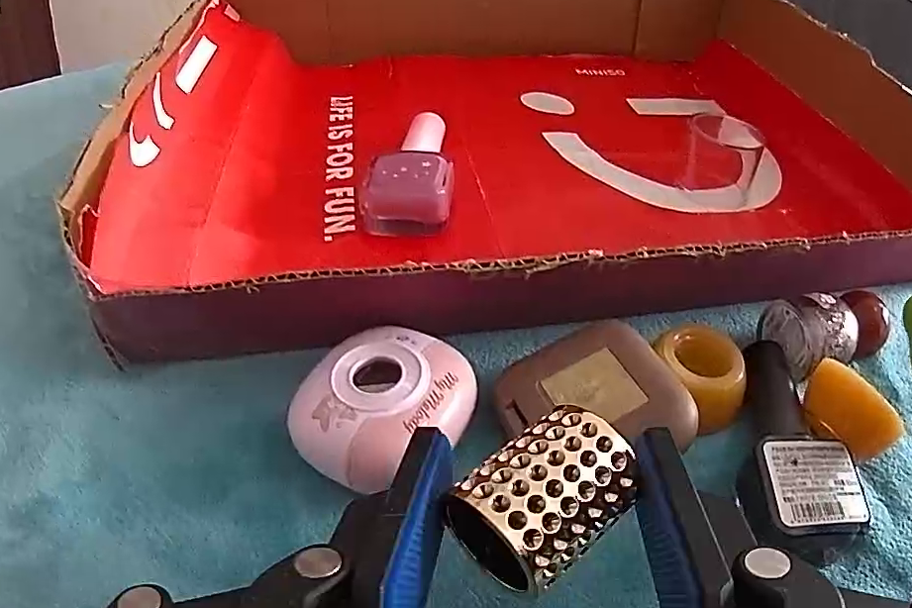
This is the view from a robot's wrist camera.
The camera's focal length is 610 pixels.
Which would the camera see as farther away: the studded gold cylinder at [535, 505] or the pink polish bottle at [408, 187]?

The pink polish bottle

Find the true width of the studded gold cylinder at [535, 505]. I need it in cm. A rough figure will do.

Approx. 2 centimeters

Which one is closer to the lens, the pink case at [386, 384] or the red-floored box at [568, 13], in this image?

The pink case

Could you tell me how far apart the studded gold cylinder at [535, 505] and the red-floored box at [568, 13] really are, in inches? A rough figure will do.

Approx. 15 inches

